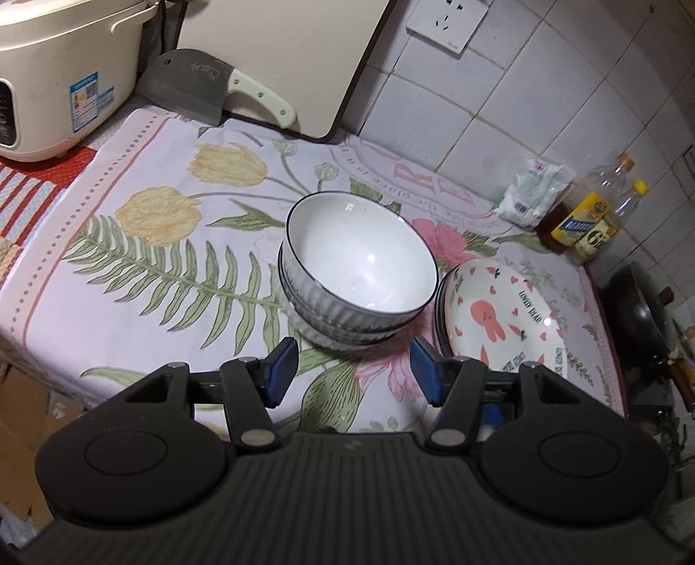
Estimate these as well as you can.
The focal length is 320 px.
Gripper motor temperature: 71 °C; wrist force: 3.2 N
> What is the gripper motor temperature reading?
71 °C
> does the cleaver at [204, 87] sit further than 20 in away from the lens
(yes/no)
no
> What's the depth to the point at [482, 313] (inches)?
14 in
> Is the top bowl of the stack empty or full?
Empty
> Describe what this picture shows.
A black gripper reaches over a floral tablecloth holding stacked white bowls, a patterned plate, a cleaver and bottles beside a tiled wall.
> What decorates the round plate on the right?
A pink rabbit and small hearts
> Does the cutting board at [278, 52] fall at a range of less than 19 in from the camera? (yes/no)
yes
